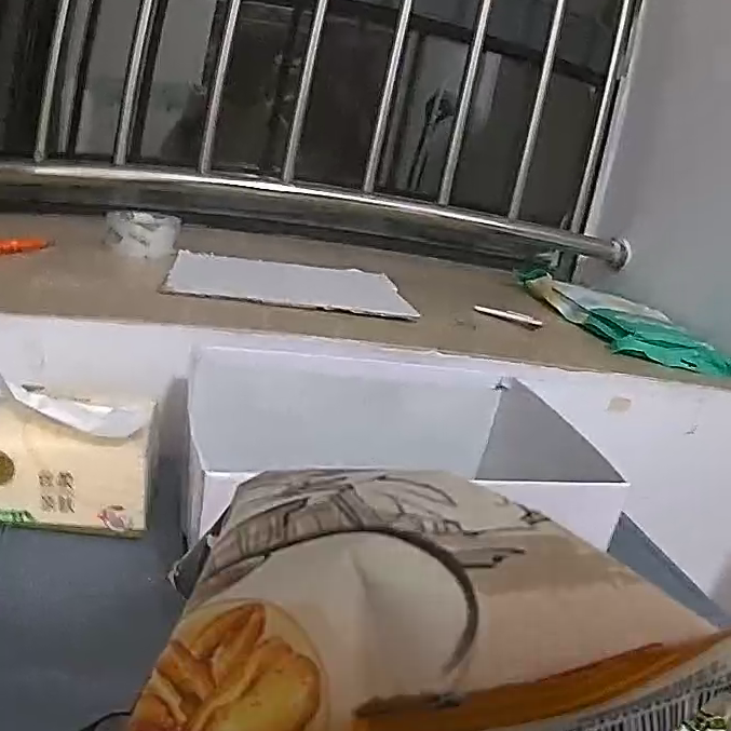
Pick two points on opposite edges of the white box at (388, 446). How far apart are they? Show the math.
Physical size ≈ 32.8 cm
Opposite edges: (189, 443), (598, 451)
Size in the image = √((598 - 189)² + (451 - 443)²) = 409 px
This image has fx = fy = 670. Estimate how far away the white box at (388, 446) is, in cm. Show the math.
Depth = focal length × physical size / size in the image = 670 × 32.8 / 409 = 53.7 cm
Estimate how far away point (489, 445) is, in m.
0.61
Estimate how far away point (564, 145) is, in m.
1.11
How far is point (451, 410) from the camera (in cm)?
59.4
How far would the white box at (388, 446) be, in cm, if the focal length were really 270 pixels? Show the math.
Depth = focal length × physical size / size in the image = 270 × 32.8 / 409 = 21.7 cm
